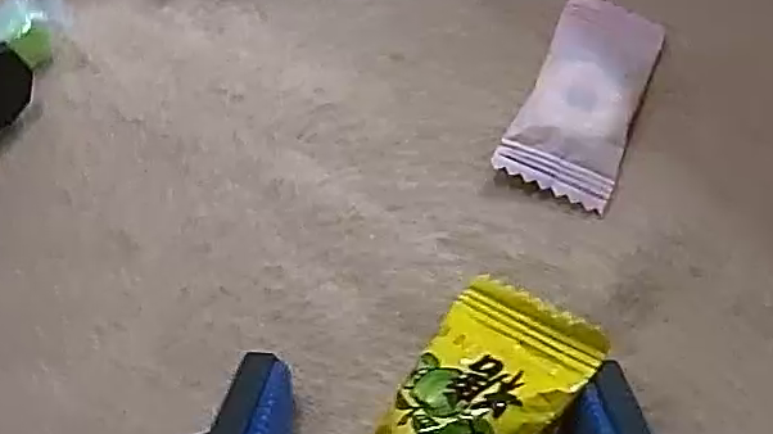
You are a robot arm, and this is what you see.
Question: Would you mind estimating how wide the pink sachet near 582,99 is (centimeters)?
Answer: approx. 2.1 centimeters

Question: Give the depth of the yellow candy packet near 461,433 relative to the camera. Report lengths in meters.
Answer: approx. 0.109 meters

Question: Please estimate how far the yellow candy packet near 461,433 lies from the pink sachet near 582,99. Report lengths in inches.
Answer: approx. 2.8 inches

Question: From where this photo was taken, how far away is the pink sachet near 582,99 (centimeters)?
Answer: approx. 14.9 centimeters

